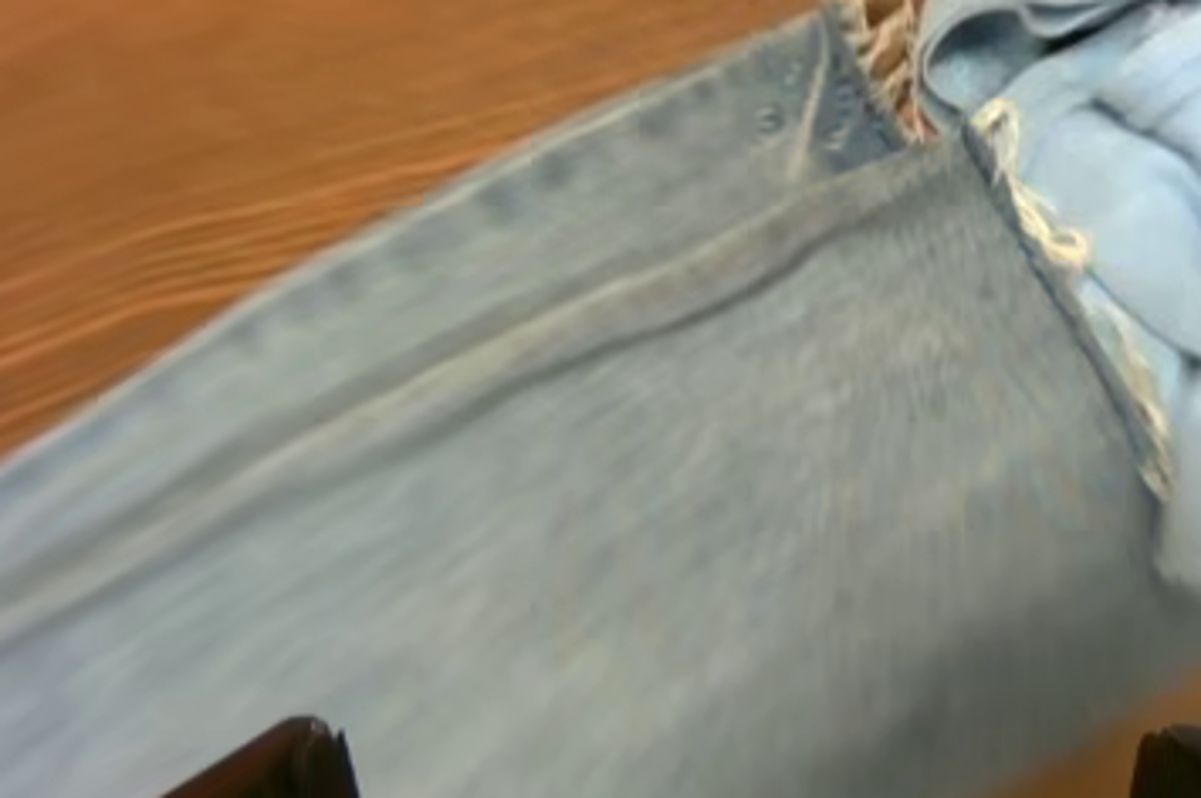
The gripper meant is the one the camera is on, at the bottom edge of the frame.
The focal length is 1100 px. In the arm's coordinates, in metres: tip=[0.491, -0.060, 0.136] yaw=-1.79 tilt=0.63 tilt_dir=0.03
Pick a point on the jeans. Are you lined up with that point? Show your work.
Jeans: at (630, 498)
Where the gripper would land if lowered straight down: (856, 658)
Error right in the picture ≈ -0.051 m
Error up in the picture ≈ 0.035 m
Picture right, in the arm's axes = (cos(yaw), sin(yaw)) = (cos(-1.79), sin(-1.79)) = (-0.217, -0.976)
Picture up, in the arm's axes = (-sin(yaw), cos(yaw)) = (0.976, -0.217)
Move = error right × picture right + error up × picture up = -0.051 × (-0.217, -0.976) + 0.035 × (0.976, -0.217) = (0.045, 0.042) m
New position = tip + move = (0.491, -0.060) + (0.045, 0.042) = (0.536, -0.018) m
Distance to move = √(0.045² + 0.042²) = 0.062 m
Lined up (within 0.02 m)? 0.062 ≥ 0.02, so no
